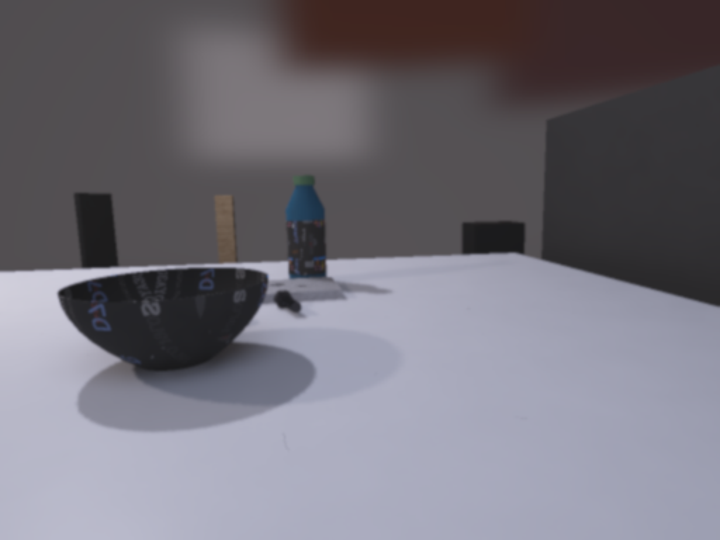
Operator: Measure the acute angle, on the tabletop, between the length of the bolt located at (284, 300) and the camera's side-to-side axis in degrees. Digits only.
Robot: 64
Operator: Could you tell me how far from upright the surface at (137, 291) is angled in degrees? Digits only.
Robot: 24
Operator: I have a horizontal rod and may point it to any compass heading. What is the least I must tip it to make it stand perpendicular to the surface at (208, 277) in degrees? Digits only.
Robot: 14
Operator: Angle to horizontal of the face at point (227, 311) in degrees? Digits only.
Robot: 69
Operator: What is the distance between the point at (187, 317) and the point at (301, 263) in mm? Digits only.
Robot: 367
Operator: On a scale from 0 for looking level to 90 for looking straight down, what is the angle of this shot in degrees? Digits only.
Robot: 9
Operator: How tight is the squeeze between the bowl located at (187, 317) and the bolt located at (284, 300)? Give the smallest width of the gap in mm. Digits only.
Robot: 81
